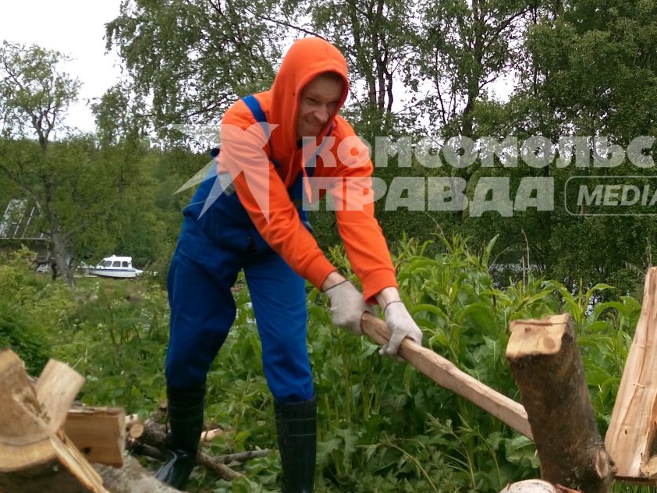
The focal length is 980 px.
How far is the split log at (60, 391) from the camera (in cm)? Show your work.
Edges: (79, 373), (51, 430)
Real span ≈ 16.1 cm
Span in pixels = sqrt((79 - 51)^2 + (430 - 373)^2) = 64 px
Depth = focal length * real span / span in pixels = 980 * 16.1 / 64 = 246.5 cm
